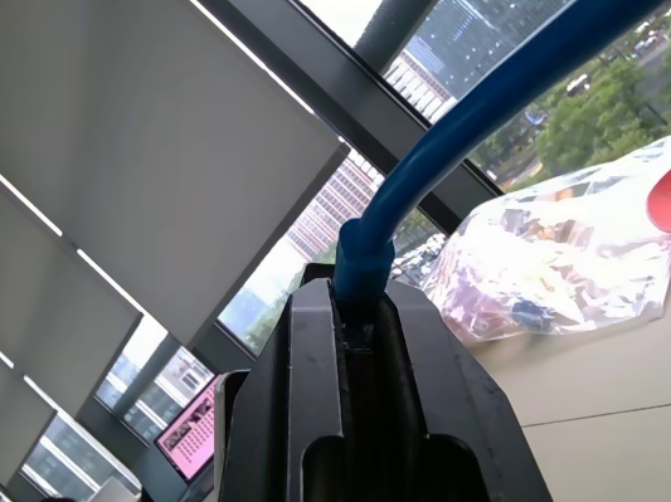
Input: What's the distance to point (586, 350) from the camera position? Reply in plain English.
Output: Roughly 46.0 cm.
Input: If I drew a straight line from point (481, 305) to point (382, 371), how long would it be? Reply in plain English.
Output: Somewhere around 53.4 cm.
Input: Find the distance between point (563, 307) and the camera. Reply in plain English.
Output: I'd say 50.5 cm.
